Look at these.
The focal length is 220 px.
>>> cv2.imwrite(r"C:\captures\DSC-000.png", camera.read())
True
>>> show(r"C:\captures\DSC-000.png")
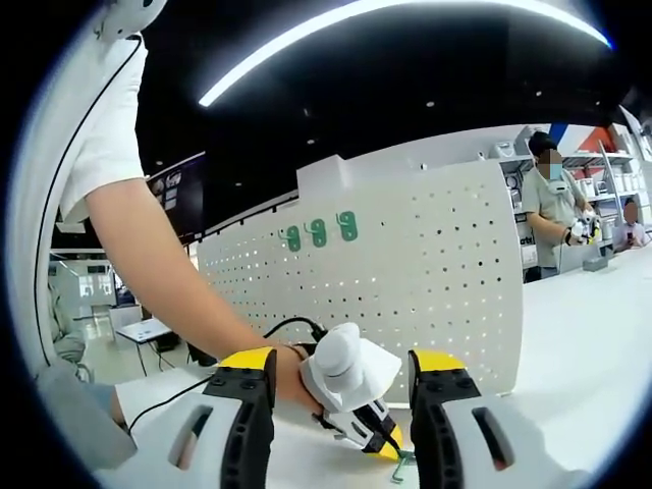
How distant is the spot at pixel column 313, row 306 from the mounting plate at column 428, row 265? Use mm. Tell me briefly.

Somewhere around 197 mm.

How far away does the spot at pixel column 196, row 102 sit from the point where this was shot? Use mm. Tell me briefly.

Depth: 1282 mm.

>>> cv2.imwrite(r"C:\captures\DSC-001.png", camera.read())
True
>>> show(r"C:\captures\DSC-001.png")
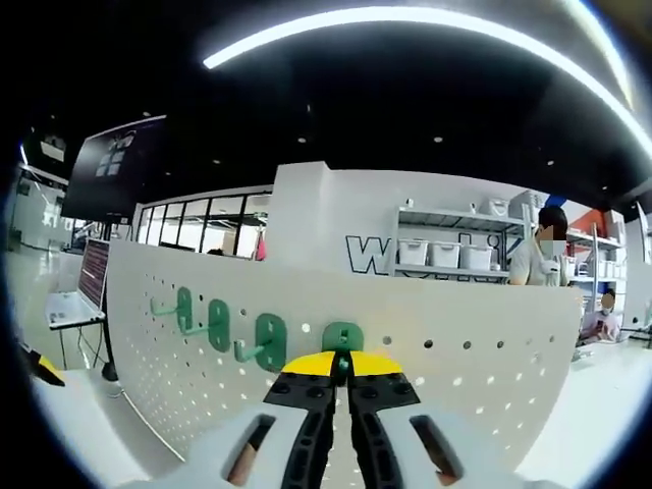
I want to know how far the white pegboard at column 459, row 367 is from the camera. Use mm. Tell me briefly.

106 mm from the camera.

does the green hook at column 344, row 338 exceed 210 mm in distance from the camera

No.

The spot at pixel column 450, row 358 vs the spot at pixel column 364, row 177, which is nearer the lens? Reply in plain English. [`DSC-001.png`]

The spot at pixel column 450, row 358, by the look of it.

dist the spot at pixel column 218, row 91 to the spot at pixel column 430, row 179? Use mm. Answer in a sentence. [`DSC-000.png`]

My estimate is 1964 mm.

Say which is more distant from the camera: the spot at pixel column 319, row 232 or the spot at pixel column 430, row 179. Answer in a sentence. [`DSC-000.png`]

The spot at pixel column 319, row 232 is the farther one.

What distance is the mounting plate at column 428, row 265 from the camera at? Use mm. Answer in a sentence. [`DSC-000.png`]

The mounting plate at column 428, row 265 sits about 277 mm away.

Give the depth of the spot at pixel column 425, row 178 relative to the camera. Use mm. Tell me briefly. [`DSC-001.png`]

2528 mm, roughly.

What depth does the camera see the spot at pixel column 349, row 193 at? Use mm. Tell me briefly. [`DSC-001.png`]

Roughly 2769 mm from the viewpoint.

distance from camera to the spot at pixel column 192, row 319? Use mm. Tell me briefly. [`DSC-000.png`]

About 148 mm.

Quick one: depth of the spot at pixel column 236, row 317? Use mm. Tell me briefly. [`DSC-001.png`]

About 146 mm from the camera.

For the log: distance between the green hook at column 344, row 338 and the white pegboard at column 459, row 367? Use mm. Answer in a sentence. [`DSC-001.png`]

I'd say 77 mm.

